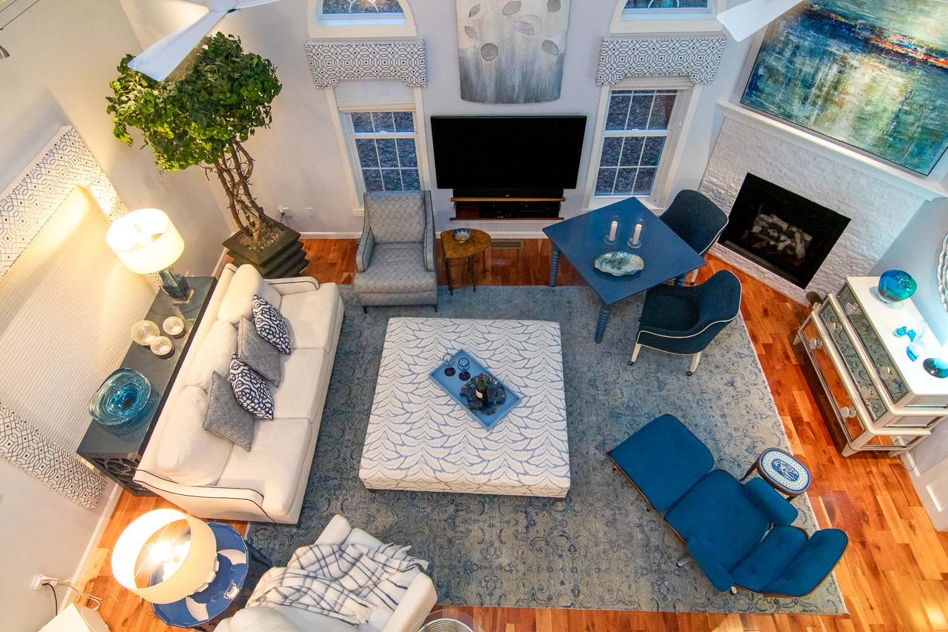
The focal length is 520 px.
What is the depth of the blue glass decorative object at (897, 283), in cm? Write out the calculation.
Edges: (877, 285), (916, 286)
True span ~ 28.8 cm
Span in the image = sqrt((916 - 877)**2 + (286 - 285)**2) = 39 px
Depth = focal length * true span / span in the image = 520 * 28.8 / 39 = 384.0 cm
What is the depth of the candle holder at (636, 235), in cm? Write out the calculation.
Edges: (638, 219), (634, 248)
True span ~ 25.4 cm
Span in the image = sqrt((638 - 634)**2 + (248 - 219)**2) = 29 px
Depth = focal length * true span / span in the image = 520 * 25.4 / 29 = 455.4 cm
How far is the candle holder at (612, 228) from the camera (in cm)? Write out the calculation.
Edges: (616, 215), (608, 244)
True span ~ 27.1 cm
Span in the image = sqrt((616 - 608)**2 + (244 - 215)**2) = 30 px
Depth = focal length * true span / span in the image = 520 * 27.1 / 30 = 469.7 cm
